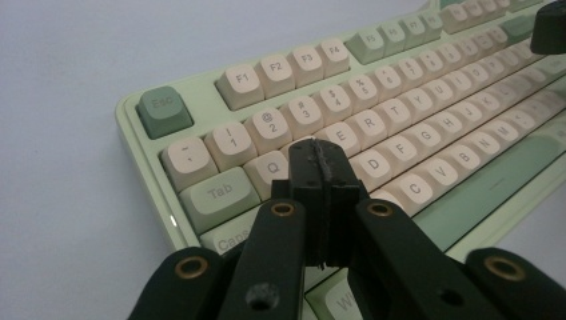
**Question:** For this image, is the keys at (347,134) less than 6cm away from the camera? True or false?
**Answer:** false

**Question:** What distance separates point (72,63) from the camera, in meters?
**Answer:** about 0.175m

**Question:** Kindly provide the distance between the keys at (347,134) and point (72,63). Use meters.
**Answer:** about 0.170m

